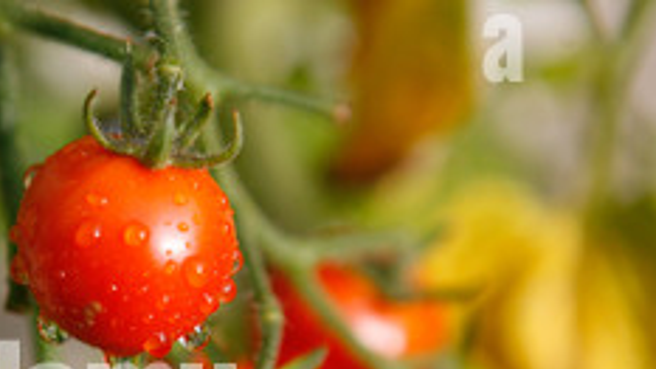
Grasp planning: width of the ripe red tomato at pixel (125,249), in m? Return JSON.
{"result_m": 0.024}
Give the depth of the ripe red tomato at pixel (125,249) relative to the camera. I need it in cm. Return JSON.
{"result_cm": 23.0}
